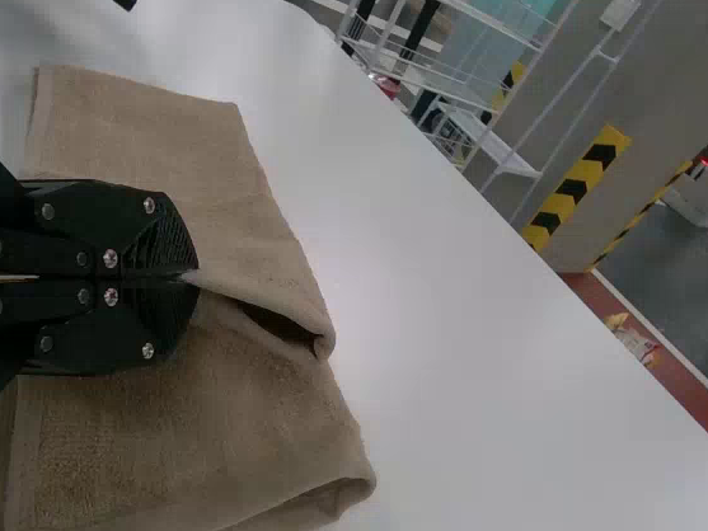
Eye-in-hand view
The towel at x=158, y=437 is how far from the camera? 233 millimeters
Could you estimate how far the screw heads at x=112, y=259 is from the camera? 150 millimeters
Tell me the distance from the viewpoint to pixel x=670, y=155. 2373 millimeters
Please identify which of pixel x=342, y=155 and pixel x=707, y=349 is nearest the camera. pixel x=342, y=155
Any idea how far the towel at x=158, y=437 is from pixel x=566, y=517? 256 millimeters
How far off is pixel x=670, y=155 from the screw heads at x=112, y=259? 2790 millimeters
